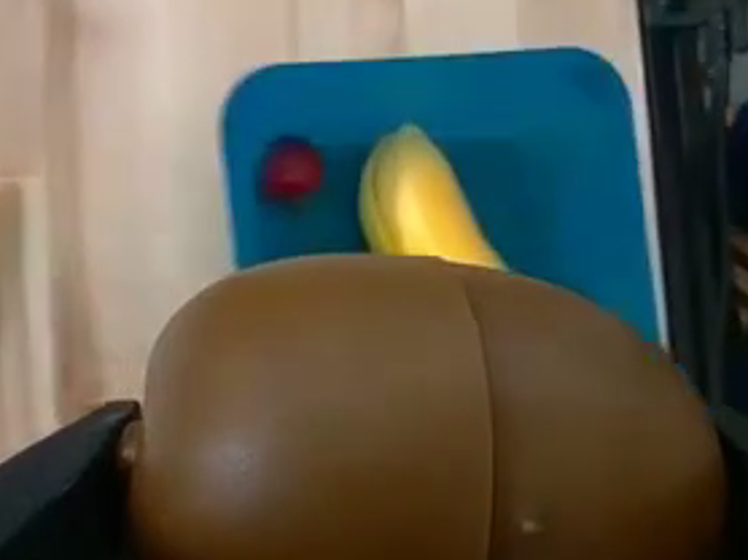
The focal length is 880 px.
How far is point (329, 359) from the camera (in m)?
0.083
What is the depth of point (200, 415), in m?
0.084
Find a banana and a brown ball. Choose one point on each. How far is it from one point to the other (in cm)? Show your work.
Banana: pixel (415, 216), depth ≈ 29.1 cm
Brown ball: pixel (429, 485), depth ≈ 7.9 cm
Gap in the image plane ≈ 4.6 cm
Depth gap = 29.1 - 7.9 = 21.2 cm
Straight-line distance = √(gap in the image plane² + depth gap²) = √(4.6² + 21.2²) = 21.7 cm
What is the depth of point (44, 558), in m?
0.075
